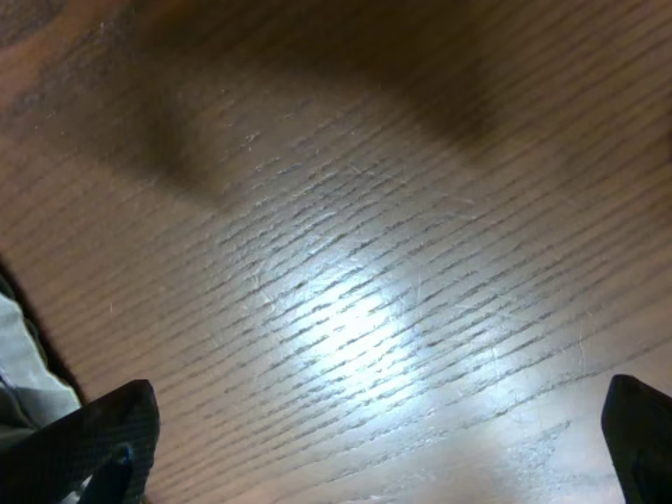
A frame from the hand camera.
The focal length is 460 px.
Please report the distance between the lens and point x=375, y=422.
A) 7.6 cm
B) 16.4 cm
B

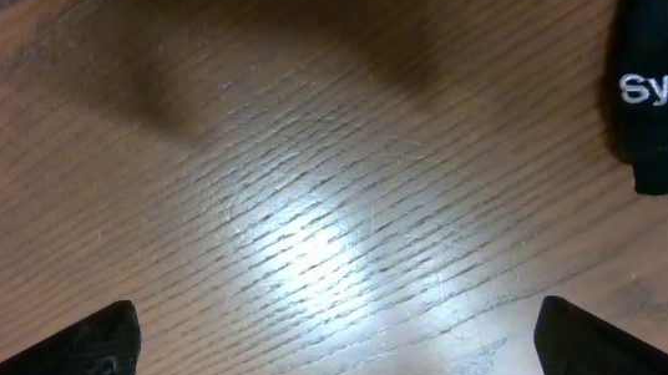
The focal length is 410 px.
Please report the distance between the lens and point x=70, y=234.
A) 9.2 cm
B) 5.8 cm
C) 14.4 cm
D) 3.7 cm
C

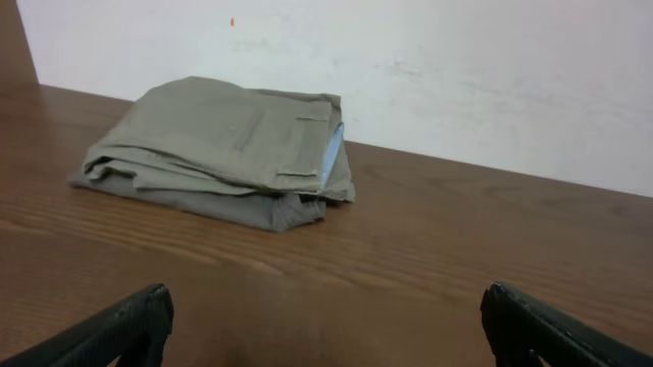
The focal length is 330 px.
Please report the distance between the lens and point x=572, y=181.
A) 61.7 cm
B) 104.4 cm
A

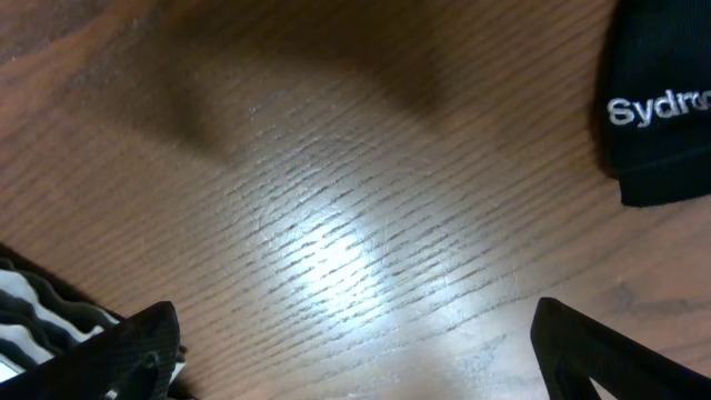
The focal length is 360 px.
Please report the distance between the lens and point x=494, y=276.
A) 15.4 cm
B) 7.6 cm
A

